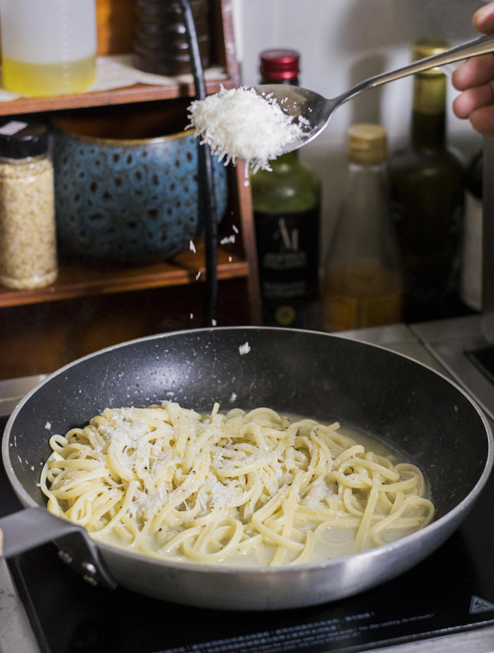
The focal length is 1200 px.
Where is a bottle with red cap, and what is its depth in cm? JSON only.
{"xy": [286, 221], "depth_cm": 103.0}
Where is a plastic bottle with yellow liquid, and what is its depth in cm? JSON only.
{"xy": [363, 243], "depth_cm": 109.3}
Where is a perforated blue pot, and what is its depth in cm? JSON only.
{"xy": [129, 195], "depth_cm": 96.5}
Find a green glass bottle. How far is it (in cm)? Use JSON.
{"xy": [428, 200], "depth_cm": 109.0}
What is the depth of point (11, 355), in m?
1.103
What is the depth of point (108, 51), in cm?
103.0
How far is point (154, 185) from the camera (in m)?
0.965
